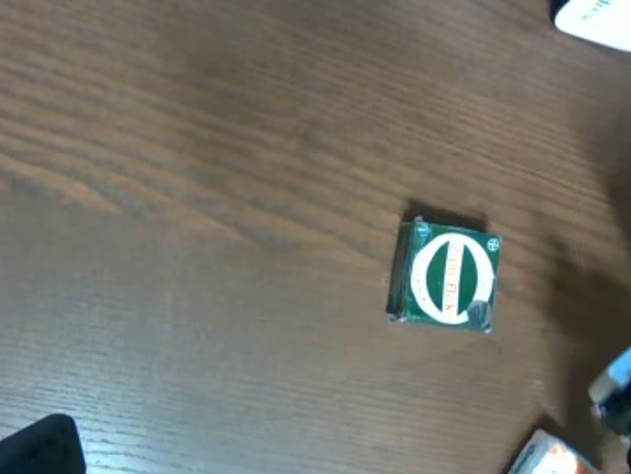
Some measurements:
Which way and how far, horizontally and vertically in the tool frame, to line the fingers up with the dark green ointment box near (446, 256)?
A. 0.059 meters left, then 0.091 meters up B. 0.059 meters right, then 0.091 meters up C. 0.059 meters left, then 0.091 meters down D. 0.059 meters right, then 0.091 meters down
D. 0.059 meters right, then 0.091 meters down
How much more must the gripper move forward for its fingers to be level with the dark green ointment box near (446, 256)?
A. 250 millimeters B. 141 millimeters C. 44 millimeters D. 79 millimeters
A. 250 millimeters
